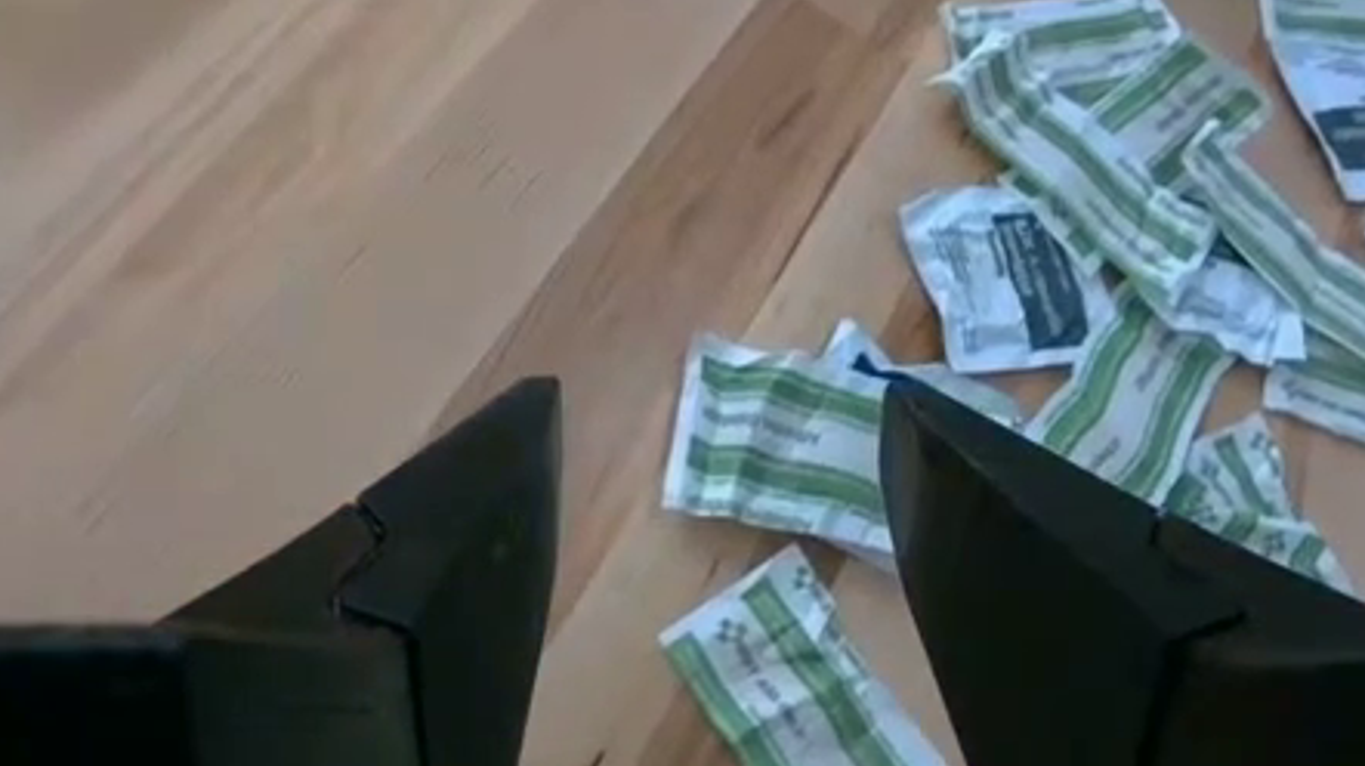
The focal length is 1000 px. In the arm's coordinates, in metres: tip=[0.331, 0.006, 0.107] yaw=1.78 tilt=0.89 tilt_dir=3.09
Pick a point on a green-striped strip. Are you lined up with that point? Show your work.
Green-striped strip: at (742, 733)
Where the gripper would land if lowered straight down: (528, 603)
Gap right in the picture ≈ 0.043 m
Gap up in the picture ≈ -0.022 m
Picture right, in the arm's axes = (cos(yaw), sin(yaw)) = (cos(1.78), sin(1.78)) = (-0.208, 0.978)
Picture up, in the arm's axes = (-sin(yaw), cos(yaw)) = (-0.978, -0.208)
Move = gap right × picture right + gap up × picture up = 0.043 × (-0.208, 0.978) + (-0.022) × (-0.978, -0.208) = (0.013, 0.047) m
New position = tip + move = (0.331, 0.006) + (0.013, 0.047) = (0.344, 0.053) m
Length of the move = √(0.013² + 0.047²) = 0.049 m
Lined up (within 0.02 m)? 0.049 ≥ 0.02, so no
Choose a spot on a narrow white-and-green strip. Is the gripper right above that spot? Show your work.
Narrow white-and-green strip: at (1360, 313)
Where the gripper would land if lowered straight down: (528, 603)
Gap right in the picture ≈ 0.228 m
Gap up in the picture ≈ 0.085 m
Picture right, in the arm's axes = (cos(yaw), sin(yaw)) = (cos(1.78), sin(1.78)) = (-0.208, 0.978)
Picture up, in the arm's axes = (-sin(yaw), cos(yaw)) = (-0.978, -0.208)
Move = gap right × picture right + gap up × picture up = 0.228 × (-0.208, 0.978) + 0.085 × (-0.978, -0.208) = (-0.131, 0.205) m
New position = tip + move = (0.331, 0.006) + (-0.131, 0.205) = (0.200, 0.211) m
Length of the move = √((-0.131)² + 0.205²) = 0.243 m
Lined up (within 0.02 m)? 0.243 ≥ 0.02, so no
